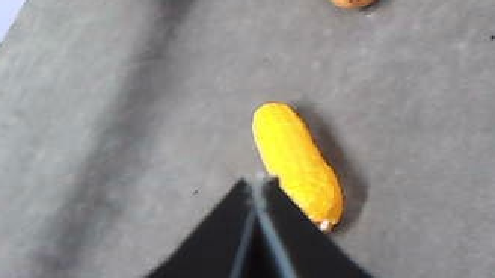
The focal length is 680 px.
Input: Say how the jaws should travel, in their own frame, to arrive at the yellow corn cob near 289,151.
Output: right by 2.0 centimetres, down by 17.0 centimetres and forward by 32.7 centimetres
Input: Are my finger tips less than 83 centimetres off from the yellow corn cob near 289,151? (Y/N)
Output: Y
